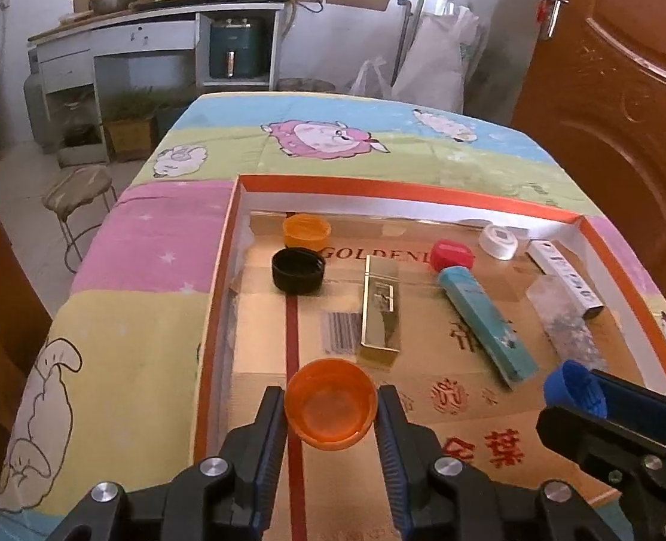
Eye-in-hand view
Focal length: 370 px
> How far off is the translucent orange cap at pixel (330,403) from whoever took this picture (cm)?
~11.2 cm
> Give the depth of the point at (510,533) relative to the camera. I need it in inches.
~2.3 in
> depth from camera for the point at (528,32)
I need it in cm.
~107.2 cm
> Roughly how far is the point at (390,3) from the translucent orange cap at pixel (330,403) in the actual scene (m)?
~2.084 m
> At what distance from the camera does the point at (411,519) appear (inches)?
~2.5 in
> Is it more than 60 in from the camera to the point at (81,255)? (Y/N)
N
